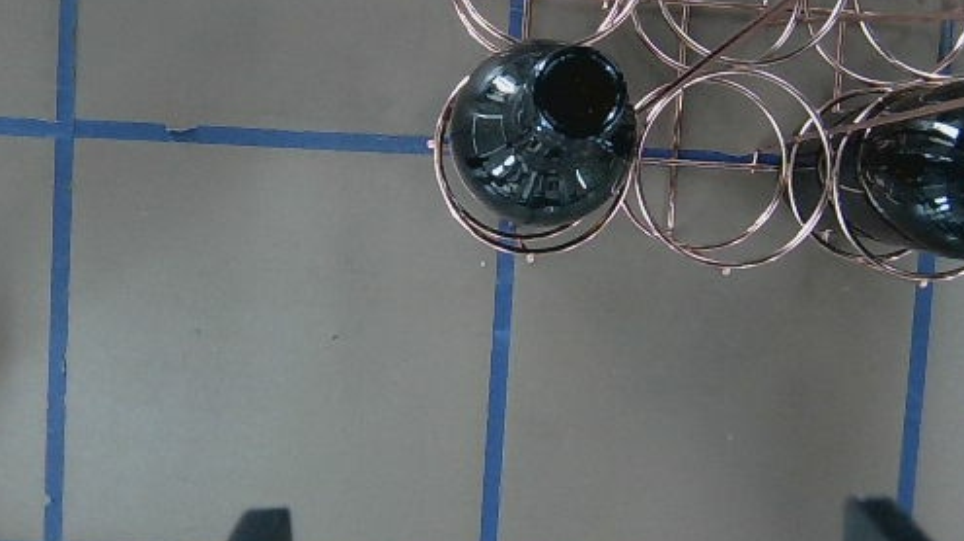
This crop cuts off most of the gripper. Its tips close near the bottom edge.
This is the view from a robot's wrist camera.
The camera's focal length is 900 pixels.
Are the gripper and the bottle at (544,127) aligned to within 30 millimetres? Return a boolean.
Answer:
False
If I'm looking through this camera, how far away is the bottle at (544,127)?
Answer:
244 millimetres
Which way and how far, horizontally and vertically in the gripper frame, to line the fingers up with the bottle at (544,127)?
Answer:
Right by 1 millimetre, up by 68 millimetres
